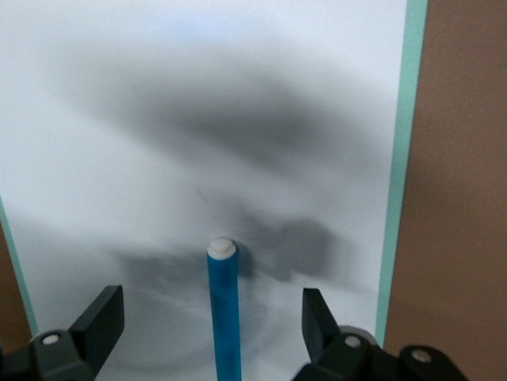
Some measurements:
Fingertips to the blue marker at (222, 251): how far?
approx 24 mm
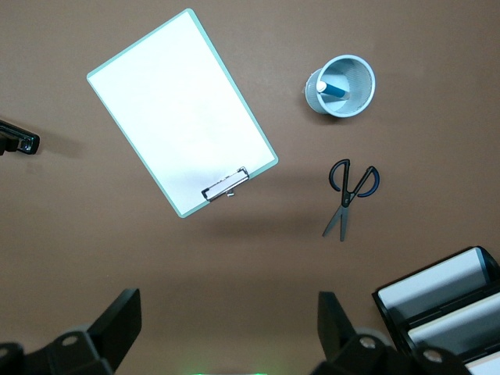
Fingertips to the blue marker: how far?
approx 357 mm
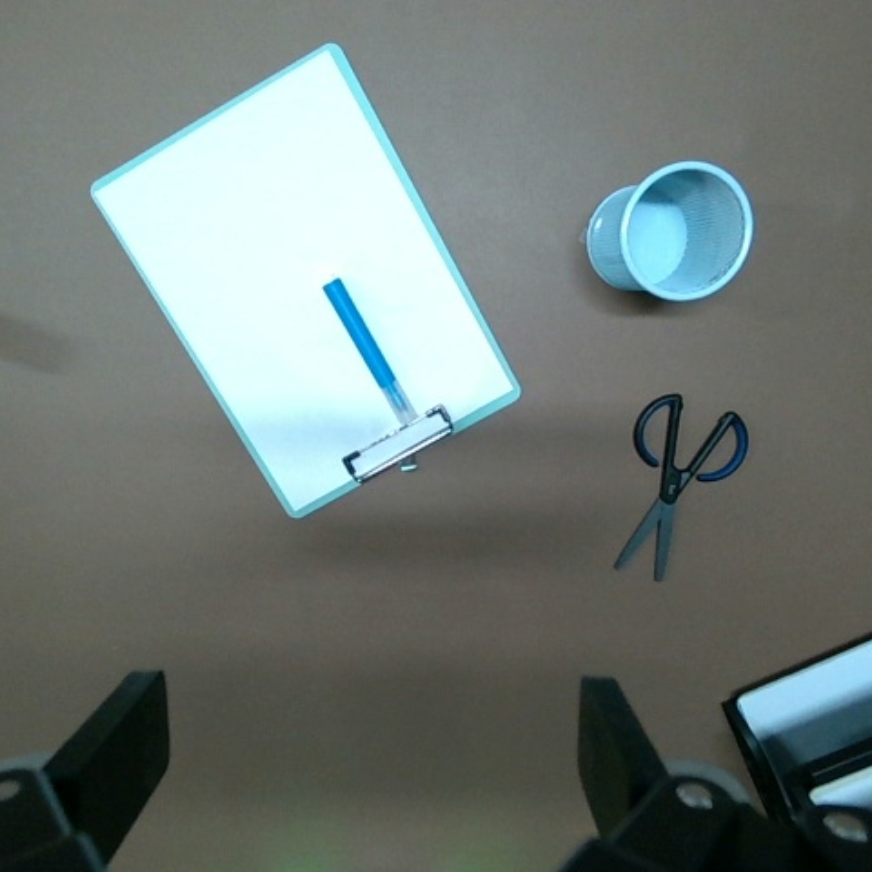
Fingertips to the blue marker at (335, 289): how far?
approx 425 mm
